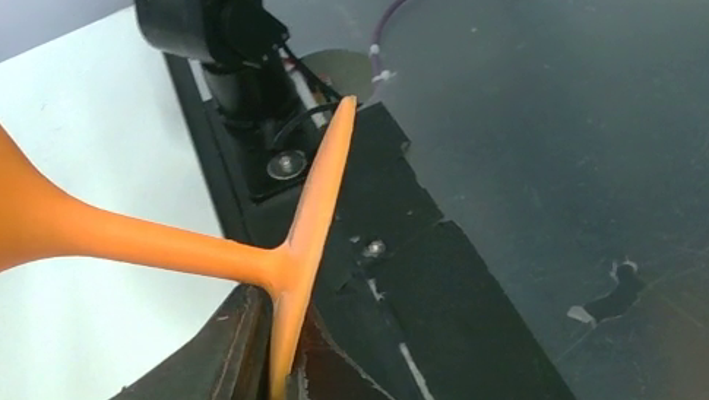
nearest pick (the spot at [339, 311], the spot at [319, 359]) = the spot at [319, 359]
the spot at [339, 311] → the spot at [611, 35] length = 313 mm
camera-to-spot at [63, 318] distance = 434 mm
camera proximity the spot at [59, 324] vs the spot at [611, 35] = the spot at [59, 324]
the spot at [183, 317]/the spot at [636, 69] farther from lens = the spot at [636, 69]
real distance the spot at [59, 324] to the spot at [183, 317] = 96 mm
